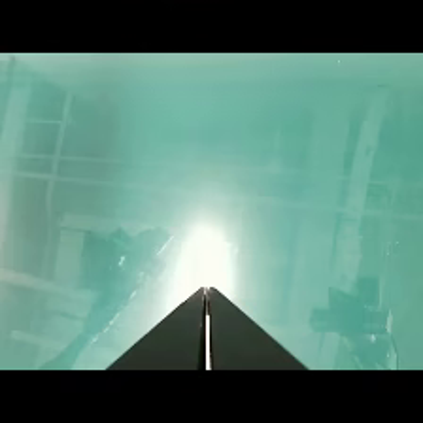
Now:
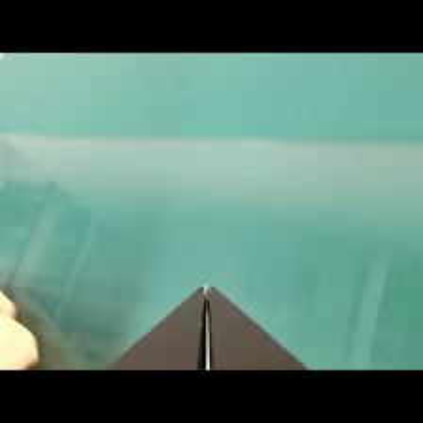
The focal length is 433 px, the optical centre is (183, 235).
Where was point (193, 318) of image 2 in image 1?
on the gripper
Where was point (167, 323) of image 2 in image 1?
on the gripper
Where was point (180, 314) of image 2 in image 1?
on the gripper
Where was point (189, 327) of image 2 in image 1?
on the gripper
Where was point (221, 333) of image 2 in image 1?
on the gripper
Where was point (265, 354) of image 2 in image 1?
on the gripper
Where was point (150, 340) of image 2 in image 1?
on the gripper
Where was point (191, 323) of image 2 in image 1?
on the gripper
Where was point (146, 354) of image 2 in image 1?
on the gripper
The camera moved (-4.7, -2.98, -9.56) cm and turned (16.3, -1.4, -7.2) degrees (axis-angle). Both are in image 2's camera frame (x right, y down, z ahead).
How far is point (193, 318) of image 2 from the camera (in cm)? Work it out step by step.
In image 1: it moves with the camera, so can't triangulate
Depth: about 13.6 cm
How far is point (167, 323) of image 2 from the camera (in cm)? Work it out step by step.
In image 1: it moves with the camera, so can't triangulate
Depth: about 13.0 cm
